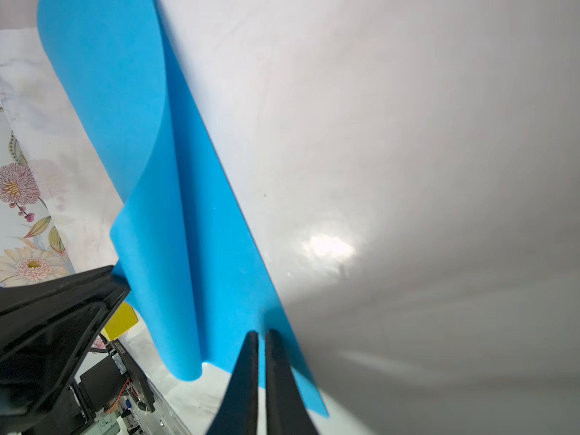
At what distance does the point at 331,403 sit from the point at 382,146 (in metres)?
0.084

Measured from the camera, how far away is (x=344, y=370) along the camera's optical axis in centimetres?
8.0

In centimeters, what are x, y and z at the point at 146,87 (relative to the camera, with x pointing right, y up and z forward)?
(-4.9, 4.2, 7.5)

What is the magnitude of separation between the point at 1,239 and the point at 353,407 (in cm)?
76.8

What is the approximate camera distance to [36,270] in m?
0.518

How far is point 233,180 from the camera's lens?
7.6 cm

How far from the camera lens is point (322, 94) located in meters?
0.051

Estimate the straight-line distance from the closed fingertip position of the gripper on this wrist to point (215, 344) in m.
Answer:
0.050

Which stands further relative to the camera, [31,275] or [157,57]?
[31,275]

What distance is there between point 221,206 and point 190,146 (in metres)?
0.021

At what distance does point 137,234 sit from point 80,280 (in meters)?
0.047

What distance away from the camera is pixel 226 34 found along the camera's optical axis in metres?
0.057

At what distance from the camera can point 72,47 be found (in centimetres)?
9.6

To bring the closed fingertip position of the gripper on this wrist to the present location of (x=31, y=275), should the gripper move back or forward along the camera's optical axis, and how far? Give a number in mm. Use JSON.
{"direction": "forward", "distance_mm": 417}

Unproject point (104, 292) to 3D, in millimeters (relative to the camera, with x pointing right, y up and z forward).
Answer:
(-91, -34, 110)

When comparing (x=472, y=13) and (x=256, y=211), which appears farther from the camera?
(x=256, y=211)

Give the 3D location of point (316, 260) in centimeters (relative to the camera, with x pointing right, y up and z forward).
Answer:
(0.7, -1.1, 7.0)

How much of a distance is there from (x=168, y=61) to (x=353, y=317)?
3.41 inches

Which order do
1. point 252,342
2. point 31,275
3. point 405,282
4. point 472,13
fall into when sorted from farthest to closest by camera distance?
point 31,275 → point 252,342 → point 405,282 → point 472,13

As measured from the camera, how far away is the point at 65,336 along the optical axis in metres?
0.118

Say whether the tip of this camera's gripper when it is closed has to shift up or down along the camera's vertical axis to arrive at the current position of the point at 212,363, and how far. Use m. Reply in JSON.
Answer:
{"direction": "down", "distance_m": 0.036}

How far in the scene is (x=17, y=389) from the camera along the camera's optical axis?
0.101 metres

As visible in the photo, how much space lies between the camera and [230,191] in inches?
3.01

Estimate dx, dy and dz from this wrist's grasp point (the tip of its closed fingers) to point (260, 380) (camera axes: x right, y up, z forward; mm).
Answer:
(-1, -23, 17)

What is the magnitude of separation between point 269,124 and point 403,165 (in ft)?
0.103

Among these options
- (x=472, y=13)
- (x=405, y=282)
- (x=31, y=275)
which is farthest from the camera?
(x=31, y=275)

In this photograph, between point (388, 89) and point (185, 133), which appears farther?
point (185, 133)
